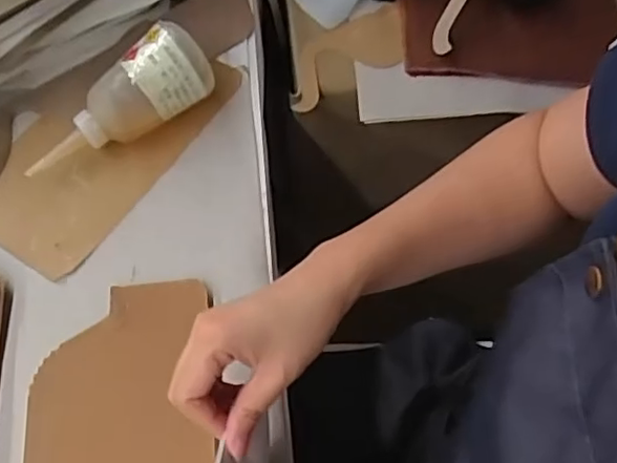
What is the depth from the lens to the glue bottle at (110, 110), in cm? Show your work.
Edges: (29, 177), (185, 30)
Real span across the line of sight ~ 18.0 cm
Span in the image = sqrt((185 - 29)**2 + (177 - 30)**2) = 214 px
Focal length ~ 630 px
Distance = focal length * real span / span in the image = 630 * 18.0 / 214 = 53.0 cm
